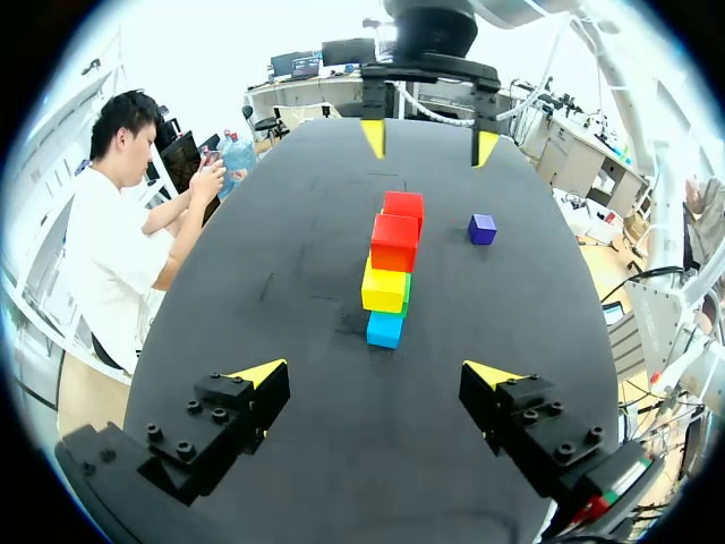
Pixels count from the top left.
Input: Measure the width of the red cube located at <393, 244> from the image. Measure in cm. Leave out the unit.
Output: 3.1
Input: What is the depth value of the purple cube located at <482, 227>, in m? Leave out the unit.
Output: 0.290
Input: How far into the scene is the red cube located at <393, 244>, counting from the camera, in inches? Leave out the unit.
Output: 6.2
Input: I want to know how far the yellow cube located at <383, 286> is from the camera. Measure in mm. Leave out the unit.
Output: 170
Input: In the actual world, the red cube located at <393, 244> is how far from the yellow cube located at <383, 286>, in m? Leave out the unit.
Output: 0.032
